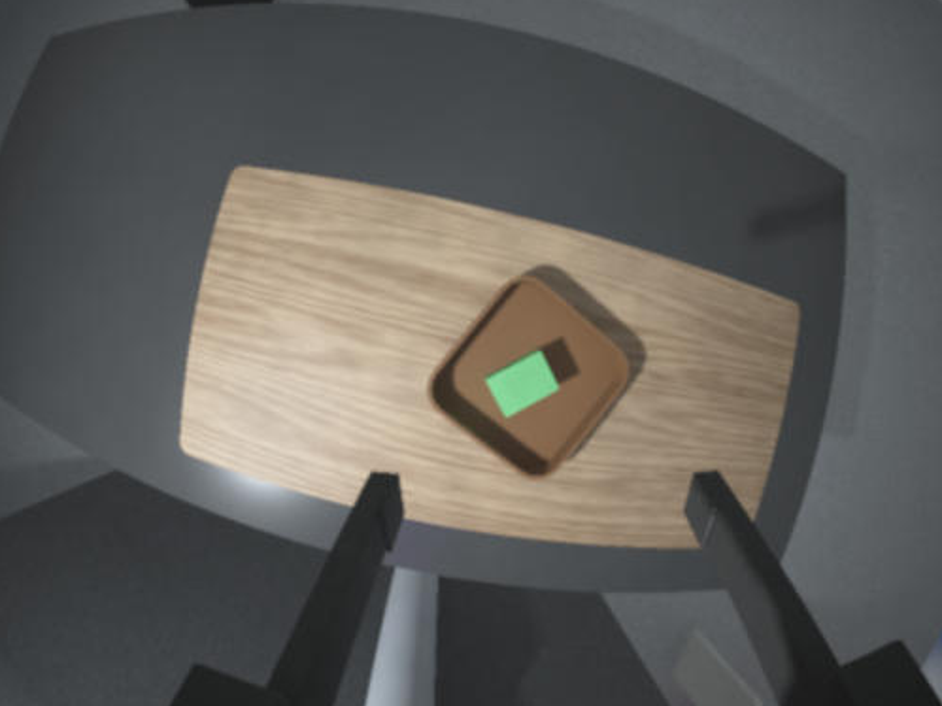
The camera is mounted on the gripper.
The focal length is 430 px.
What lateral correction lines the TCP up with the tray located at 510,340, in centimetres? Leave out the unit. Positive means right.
-1.5

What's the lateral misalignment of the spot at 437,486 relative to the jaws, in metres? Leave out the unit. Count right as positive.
-0.079

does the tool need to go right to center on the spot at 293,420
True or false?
false

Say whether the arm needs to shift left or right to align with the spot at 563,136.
right

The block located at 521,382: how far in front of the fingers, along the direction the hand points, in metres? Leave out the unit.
0.217

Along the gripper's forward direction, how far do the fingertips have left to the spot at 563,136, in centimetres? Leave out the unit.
31.6

